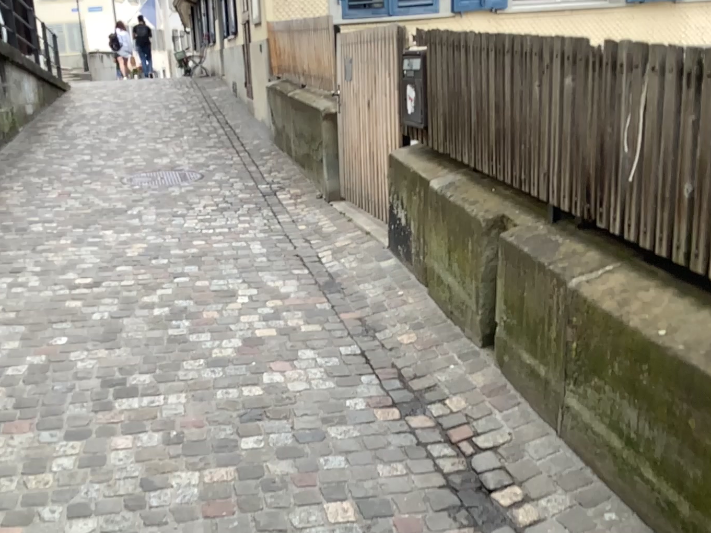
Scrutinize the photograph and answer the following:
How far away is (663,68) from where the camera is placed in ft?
7.57

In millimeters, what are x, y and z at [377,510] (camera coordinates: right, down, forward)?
(68, 734, 2471)

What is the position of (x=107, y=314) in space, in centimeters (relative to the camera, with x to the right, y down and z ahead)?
(-124, 24, 406)

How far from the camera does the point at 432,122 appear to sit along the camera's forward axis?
4220mm

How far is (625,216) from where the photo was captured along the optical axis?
257cm

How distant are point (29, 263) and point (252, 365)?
2.10 metres

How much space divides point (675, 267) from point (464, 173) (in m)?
1.56

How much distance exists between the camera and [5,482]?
258 cm

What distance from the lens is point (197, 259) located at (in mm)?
4913

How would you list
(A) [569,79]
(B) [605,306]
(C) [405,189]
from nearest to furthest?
(B) [605,306], (A) [569,79], (C) [405,189]

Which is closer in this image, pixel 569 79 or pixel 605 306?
pixel 605 306

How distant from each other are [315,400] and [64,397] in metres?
0.99

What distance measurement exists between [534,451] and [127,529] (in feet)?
4.31

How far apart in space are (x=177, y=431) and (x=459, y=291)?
1.44 m

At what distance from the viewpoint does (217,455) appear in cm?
276

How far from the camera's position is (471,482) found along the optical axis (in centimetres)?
260

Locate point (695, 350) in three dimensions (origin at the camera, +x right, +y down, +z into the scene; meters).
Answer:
(0.84, 0.21, 2.11)

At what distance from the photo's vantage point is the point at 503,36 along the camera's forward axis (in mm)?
3260

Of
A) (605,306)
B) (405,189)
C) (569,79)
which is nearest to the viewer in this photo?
(605,306)

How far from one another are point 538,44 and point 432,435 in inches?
56.1

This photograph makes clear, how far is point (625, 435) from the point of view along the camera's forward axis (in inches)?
93.7
